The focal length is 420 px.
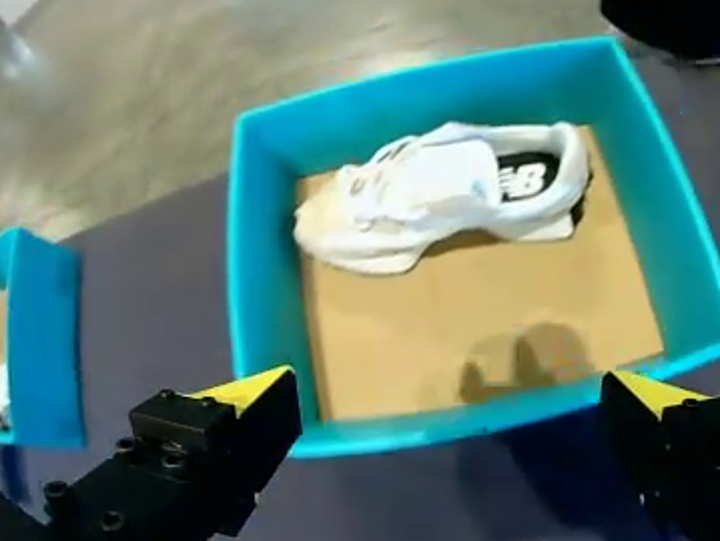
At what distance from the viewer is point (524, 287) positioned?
0.395 meters

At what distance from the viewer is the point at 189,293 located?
0.510 metres

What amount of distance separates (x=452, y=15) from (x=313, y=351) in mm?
1616

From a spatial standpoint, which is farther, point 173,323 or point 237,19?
point 237,19

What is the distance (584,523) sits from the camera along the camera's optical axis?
321 mm

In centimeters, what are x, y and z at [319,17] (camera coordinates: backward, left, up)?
(-169.9, 23.8, 114.9)

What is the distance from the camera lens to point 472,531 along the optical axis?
352mm

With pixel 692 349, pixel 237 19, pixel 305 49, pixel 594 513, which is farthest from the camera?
pixel 237 19

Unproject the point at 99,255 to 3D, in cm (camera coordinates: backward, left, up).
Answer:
(-58.2, 42.1, 1.0)

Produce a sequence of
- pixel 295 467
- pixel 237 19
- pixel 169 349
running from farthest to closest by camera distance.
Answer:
pixel 237 19, pixel 169 349, pixel 295 467

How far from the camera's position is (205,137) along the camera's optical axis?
5.464 ft

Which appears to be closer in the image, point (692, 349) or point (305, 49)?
point (692, 349)

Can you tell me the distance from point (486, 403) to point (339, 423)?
0.142m

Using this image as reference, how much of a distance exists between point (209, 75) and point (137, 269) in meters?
1.595

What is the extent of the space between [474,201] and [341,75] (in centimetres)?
143.5

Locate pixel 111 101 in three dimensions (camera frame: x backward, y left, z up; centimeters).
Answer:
(-200.5, 150.1, 89.3)

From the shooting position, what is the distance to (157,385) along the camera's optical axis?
1.611ft

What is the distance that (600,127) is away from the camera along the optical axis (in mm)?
383

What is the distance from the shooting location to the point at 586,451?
0.341 metres

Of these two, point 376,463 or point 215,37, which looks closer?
point 376,463

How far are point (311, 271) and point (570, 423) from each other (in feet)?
1.017

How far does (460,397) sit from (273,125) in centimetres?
32.0

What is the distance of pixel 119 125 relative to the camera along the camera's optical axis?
1904 mm
